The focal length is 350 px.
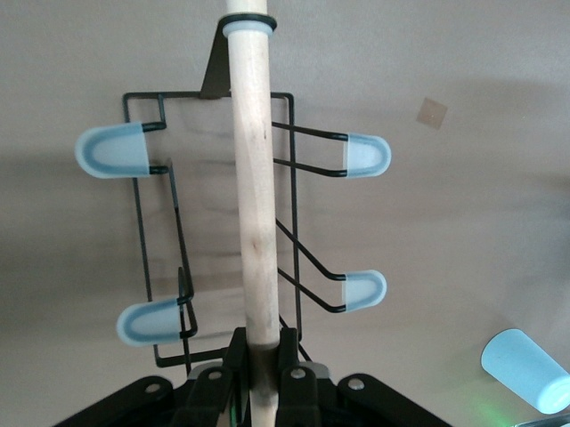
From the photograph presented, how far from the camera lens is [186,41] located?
26.4 centimetres

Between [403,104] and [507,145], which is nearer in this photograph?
[403,104]

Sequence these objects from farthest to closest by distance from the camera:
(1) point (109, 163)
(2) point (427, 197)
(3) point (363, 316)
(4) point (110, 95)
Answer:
1. (3) point (363, 316)
2. (2) point (427, 197)
3. (4) point (110, 95)
4. (1) point (109, 163)

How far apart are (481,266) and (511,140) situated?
5.98 inches

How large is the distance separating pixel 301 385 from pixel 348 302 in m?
0.07

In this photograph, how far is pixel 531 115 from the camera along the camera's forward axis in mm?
364

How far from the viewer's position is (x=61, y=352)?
1.048 ft

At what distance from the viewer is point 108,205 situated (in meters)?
0.29

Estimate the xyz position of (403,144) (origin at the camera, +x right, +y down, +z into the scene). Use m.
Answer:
(0.114, -0.072, 0.339)

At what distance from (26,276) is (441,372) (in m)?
0.49

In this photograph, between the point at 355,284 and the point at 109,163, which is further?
the point at 355,284

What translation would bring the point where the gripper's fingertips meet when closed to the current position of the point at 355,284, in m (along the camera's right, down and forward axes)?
(0.044, -0.029, 0.007)

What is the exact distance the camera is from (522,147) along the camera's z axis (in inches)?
14.75

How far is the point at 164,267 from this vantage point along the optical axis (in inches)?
12.45

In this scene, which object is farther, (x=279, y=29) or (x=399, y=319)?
(x=399, y=319)

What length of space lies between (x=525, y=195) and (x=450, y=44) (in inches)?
7.91

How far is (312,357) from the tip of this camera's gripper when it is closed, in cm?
25.5

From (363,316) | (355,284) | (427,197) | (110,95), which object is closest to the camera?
(355,284)

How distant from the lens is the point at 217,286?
0.33 metres

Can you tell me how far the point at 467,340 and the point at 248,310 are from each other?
1.401 ft

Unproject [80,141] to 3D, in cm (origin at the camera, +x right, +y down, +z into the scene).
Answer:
(-7.3, -2.7, 12.1)

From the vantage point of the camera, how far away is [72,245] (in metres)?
0.29

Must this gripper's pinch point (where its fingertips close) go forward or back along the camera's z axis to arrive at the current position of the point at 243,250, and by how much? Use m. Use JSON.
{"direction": "back", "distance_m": 0.033}

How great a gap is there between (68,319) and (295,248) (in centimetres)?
21.8

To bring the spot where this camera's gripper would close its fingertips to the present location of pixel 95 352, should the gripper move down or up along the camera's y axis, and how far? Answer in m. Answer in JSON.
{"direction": "down", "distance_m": 0.068}

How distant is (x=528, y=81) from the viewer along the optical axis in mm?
350

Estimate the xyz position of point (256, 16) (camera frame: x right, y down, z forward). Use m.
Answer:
(-0.010, -0.064, 0.109)
